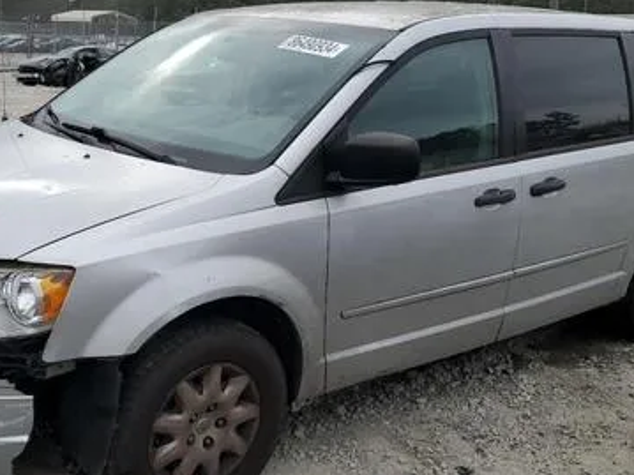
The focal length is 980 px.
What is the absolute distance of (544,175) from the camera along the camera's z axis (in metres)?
4.49

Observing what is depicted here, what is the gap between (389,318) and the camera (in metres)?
3.93

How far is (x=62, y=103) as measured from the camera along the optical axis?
4.50 m

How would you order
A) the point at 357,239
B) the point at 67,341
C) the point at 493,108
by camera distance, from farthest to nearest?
the point at 493,108
the point at 357,239
the point at 67,341

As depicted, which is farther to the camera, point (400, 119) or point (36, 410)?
point (400, 119)

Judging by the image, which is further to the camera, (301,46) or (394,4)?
(394,4)

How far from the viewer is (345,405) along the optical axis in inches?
177

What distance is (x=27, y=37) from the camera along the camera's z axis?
150ft

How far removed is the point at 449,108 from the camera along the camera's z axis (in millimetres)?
4189

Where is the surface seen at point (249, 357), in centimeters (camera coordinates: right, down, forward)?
(-24, 42, 342)

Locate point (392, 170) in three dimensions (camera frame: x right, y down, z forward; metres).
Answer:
(0.27, -0.24, 3.52)

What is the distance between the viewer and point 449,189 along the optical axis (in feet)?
13.3

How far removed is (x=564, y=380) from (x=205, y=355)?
2.46 metres

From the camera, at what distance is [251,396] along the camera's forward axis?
351 centimetres

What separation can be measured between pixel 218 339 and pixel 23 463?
2.47 ft

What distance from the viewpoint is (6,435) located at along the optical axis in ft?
9.79

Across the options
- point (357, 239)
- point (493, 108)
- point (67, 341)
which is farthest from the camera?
point (493, 108)

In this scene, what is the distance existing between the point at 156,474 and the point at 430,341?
1.41m

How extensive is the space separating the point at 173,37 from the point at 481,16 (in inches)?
57.0

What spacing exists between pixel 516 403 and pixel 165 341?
2157 mm

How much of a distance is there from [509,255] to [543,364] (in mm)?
1144

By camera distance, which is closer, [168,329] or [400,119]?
[168,329]

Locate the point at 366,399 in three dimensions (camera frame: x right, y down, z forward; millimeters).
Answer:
(231, 761, 4583)
